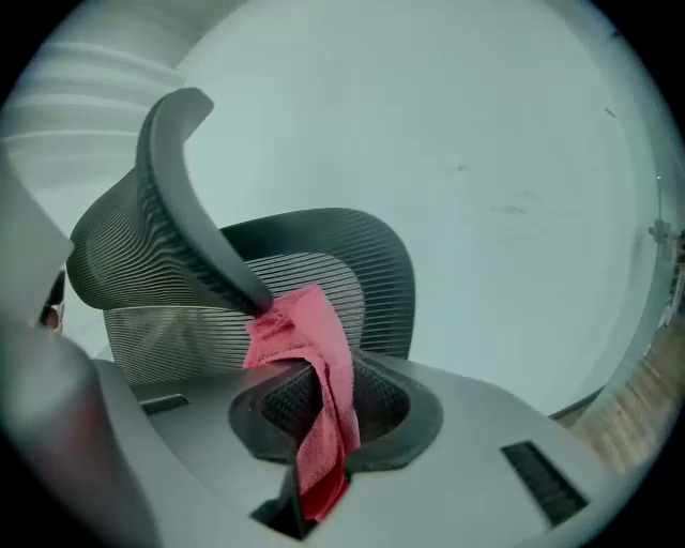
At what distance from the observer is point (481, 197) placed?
0.24m

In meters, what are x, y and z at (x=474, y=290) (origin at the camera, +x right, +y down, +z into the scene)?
(0.257, 0.037, 0.264)

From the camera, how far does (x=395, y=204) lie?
28.2 cm

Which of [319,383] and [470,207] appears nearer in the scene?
[319,383]

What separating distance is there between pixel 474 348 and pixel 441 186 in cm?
32.8

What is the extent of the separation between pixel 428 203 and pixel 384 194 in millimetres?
85

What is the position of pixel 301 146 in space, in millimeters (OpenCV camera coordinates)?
(-89, -269, 290)

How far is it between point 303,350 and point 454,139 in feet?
1.36

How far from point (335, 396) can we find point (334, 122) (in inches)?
17.60

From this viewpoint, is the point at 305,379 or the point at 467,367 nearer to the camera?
the point at 305,379

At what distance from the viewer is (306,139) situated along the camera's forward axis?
29.2 cm

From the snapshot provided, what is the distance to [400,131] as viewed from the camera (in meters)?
0.25

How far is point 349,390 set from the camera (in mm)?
88

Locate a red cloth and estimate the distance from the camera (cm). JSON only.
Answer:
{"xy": [300, 336], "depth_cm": 9.2}

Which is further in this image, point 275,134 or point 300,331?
point 275,134

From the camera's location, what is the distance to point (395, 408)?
0.06 m

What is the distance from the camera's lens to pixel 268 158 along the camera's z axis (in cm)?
30.5

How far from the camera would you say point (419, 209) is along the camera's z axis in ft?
0.90
